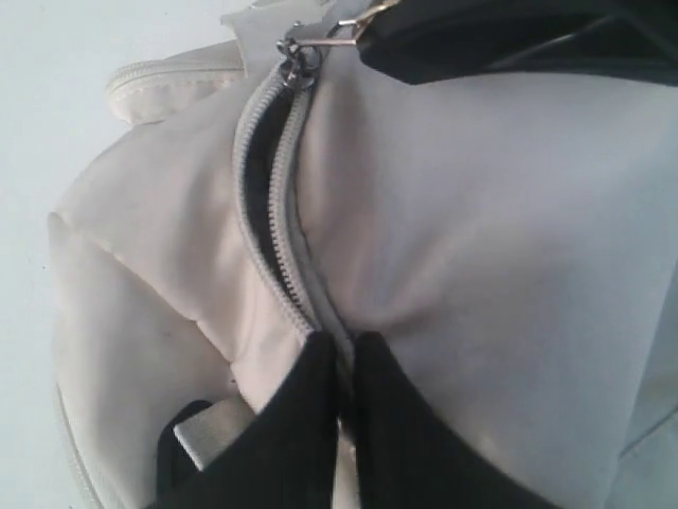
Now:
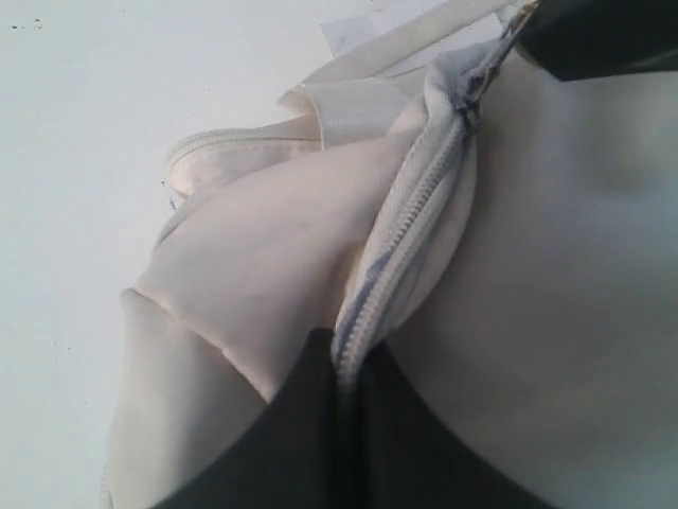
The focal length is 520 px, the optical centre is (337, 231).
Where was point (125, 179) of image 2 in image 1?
[82, 116]
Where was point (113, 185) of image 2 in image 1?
[71, 122]
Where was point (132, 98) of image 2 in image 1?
[84, 34]
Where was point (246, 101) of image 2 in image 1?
[197, 35]
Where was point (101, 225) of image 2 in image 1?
[61, 161]
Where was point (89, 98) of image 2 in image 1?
[41, 36]
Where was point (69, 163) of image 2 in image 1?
[26, 102]
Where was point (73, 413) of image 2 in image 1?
[46, 336]
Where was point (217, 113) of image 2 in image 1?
[169, 48]
